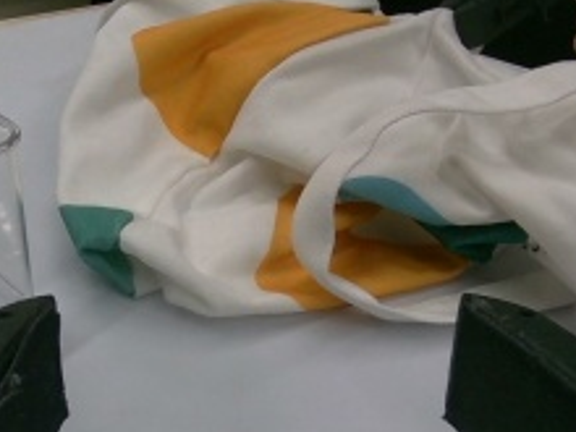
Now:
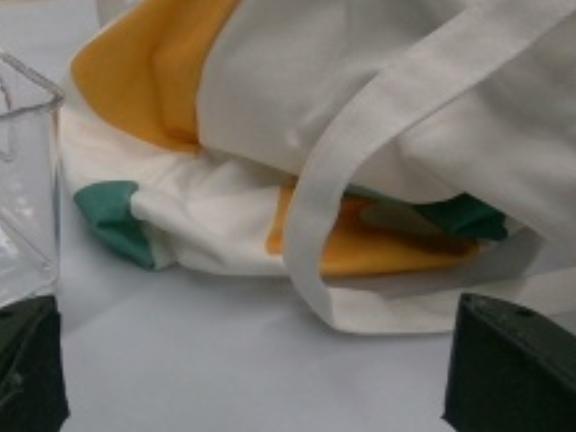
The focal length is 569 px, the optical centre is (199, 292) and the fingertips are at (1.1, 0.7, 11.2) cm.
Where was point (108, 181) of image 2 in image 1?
[95, 206]
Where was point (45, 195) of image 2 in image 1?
[16, 231]
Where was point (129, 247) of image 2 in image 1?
[112, 274]
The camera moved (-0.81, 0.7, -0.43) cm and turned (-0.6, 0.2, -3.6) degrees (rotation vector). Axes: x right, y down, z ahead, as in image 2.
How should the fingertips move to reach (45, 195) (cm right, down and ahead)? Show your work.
Same point in image 1: (16, 231)
Lens distortion: small
With the camera's turn undone = (16, 231) rotated by (0.6, -0.2, 3.6) degrees = (18, 213)
Shift in x = 18 - 45 = -27 px
Pixels from centre = 18 - 199 = -181 px
Depth = (focal length * move right - pixels from centre * move ahead) / shift = (569 * (-0.81) - (-181) * (-0.43)) / (-27) = (-460.89 - 77.83) / (-27) = -538.72 / (-27) = 20.0 cm
Right of the camera = (x - centre x) * depth / focal length = (45 - 199) * 20.0 / 569 = -5.4 cm
Down from the camera = (y - centre y) * depth / focal length = (195 - 292) * 20.0 / 569 = -3.4 cm
Offset = (right, down, depth) - fingertips = (-5.4, -3.4, 20.0) - (1.1, 0.7, 11.2) = (-6.5, -4.1, 8.8) cm
Between the fingers? no
